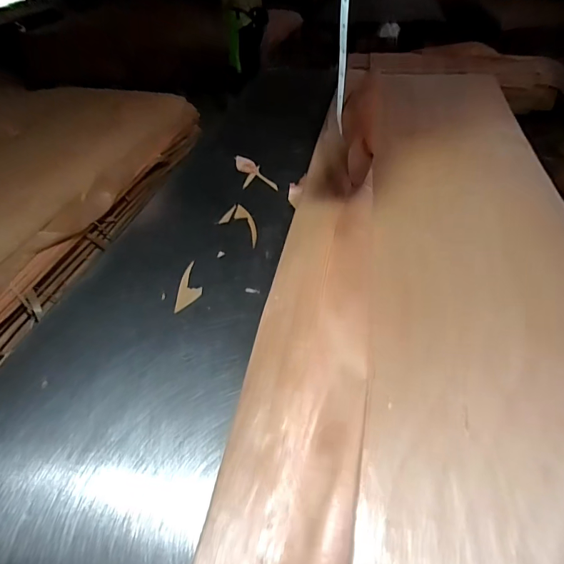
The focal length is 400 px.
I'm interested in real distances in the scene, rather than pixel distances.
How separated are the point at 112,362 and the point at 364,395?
0.486 meters

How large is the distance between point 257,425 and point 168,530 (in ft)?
0.618

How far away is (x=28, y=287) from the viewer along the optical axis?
58.42 inches

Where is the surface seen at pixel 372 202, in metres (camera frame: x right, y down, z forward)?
(0.250, -0.220, 1.105)

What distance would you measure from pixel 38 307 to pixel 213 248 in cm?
90.0

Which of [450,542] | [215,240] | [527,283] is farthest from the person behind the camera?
[215,240]

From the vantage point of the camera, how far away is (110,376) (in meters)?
0.758

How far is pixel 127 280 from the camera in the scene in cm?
96.1

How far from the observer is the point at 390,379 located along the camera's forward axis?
72.3cm

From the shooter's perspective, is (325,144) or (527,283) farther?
(325,144)

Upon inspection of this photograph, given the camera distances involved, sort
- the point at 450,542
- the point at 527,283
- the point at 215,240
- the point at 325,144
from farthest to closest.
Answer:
the point at 325,144 → the point at 215,240 → the point at 527,283 → the point at 450,542

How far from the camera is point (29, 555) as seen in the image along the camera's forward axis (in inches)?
22.08

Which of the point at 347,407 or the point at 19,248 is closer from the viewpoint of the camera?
the point at 347,407

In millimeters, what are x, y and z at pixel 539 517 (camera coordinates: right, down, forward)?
(361, 330, 562)

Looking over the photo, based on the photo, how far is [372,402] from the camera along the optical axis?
2.249 feet

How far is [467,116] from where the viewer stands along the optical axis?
5.921 feet

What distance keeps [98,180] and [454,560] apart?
73.02 inches

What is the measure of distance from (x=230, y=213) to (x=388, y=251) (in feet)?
1.596

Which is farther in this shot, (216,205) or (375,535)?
(216,205)

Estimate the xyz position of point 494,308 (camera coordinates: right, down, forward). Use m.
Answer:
(0.450, 0.055, 0.847)

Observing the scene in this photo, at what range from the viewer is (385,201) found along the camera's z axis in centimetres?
110.5

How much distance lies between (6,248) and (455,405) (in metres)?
1.591

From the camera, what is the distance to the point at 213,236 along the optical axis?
109.6 cm
